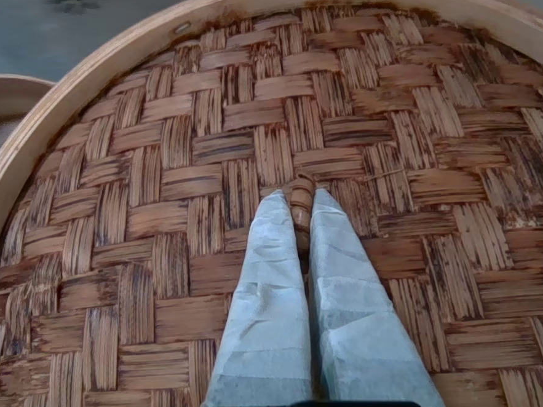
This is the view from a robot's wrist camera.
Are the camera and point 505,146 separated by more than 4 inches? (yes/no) Yes
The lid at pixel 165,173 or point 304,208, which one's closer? Point 304,208
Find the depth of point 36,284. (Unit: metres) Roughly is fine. 0.16 metres
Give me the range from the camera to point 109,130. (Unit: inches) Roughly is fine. 8 inches
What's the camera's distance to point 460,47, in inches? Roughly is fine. 8 inches
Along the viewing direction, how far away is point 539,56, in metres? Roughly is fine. 0.19 metres
